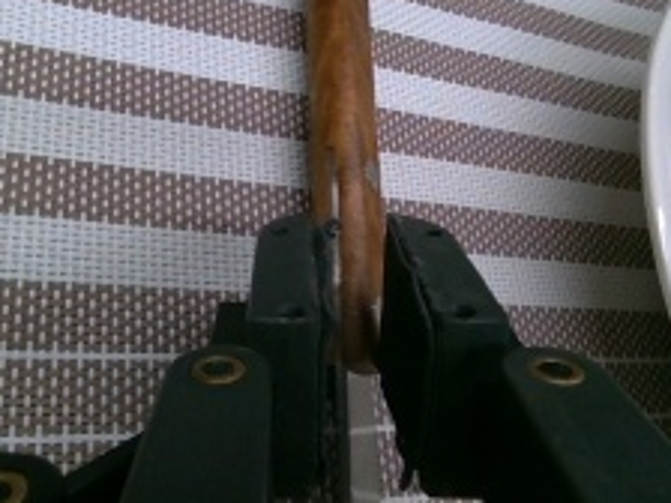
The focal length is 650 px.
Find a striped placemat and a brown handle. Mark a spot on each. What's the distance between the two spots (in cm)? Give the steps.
Striped placemat: pixel (112, 166), depth ~ 11.8 cm
Brown handle: pixel (345, 202), depth ~ 10.2 cm
Offset across the image ~ 4.2 cm
Depth offset = 11.8 - 10.2 = 1.6 cm
Total distance = sqrt(offset across the image**2 + depth offset**2) = sqrt(4.2**2 + 1.6**2) = 4.5 cm
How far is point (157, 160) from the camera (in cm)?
12.2
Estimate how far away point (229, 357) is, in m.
0.073
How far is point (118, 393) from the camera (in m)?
0.104
